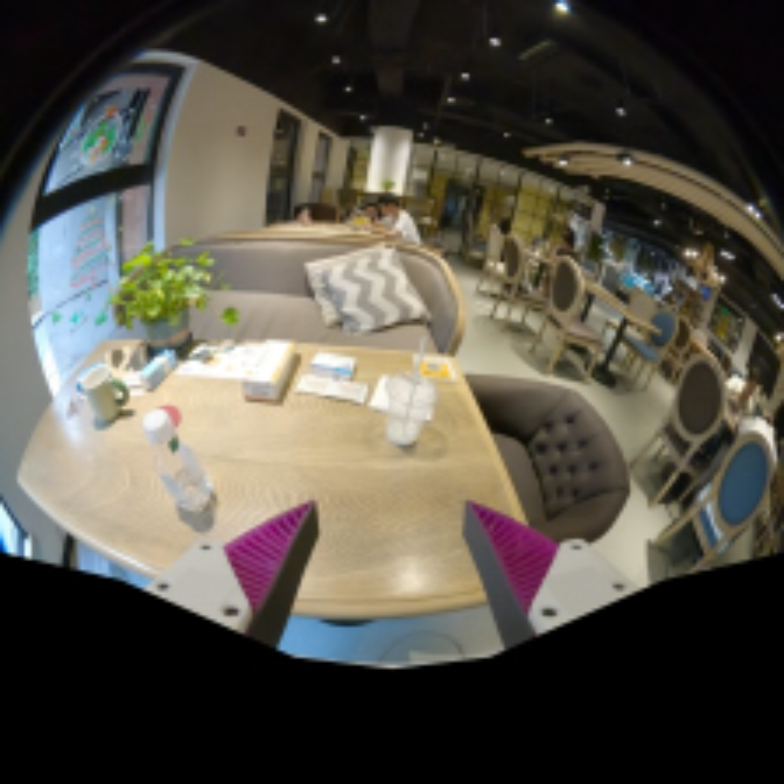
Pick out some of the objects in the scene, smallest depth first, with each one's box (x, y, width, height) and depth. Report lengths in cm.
- clear plastic bottle: [144, 410, 70, 101]; 30.5 cm
- clear plastic cup: [388, 374, 50, 74]; 48.8 cm
- dark tufted armchair: [466, 374, 164, 168]; 79.7 cm
- chevron patterned pillow: [322, 248, 108, 84]; 133.2 cm
- chevron patterned pillow: [304, 248, 78, 78]; 141.9 cm
- gray sofa: [178, 224, 288, 130]; 145.5 cm
- dark tufted armchair: [294, 203, 46, 21]; 341.4 cm
- green potted plant: [584, 231, 22, 45]; 478.3 cm

